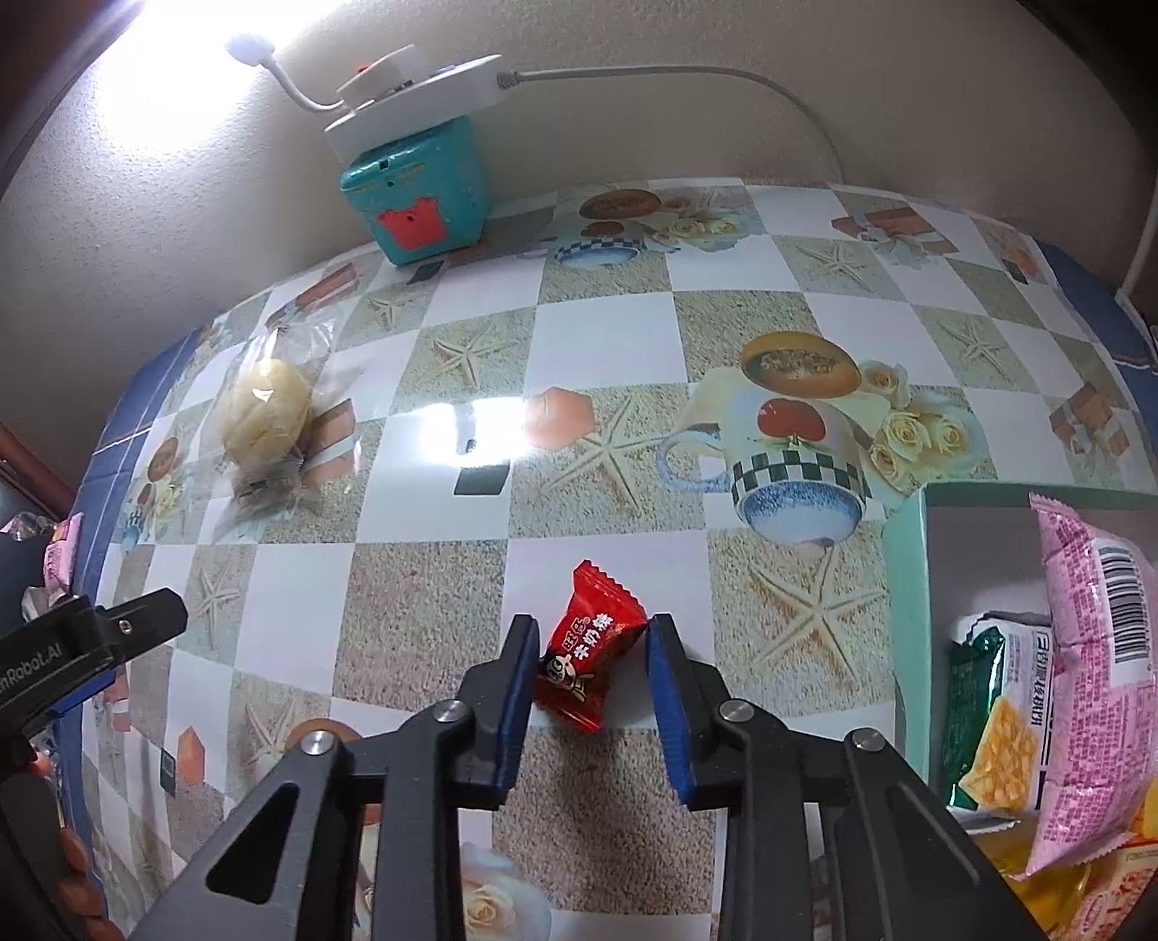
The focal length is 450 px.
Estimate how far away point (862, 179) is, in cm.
22.8
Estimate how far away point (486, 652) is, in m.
0.135
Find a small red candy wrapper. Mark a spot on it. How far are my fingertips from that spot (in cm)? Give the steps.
Where the fingertips would meet: at (590, 632), depth ≈ 12.9 cm
Small red candy wrapper: at (605, 619), depth ≈ 11.9 cm
Forward = object depth - fingertip depth = 11.9 - 12.9 = -1.0 cm
Right of the fingertips ≈ 0.4 cm
Down from the fingertips ≈ -0.7 cm
Distance = √(forward² + right² + down²) = √((-1.0)² + 0.4² + (-0.7)²) = 1.3 cm
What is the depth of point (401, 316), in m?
0.228
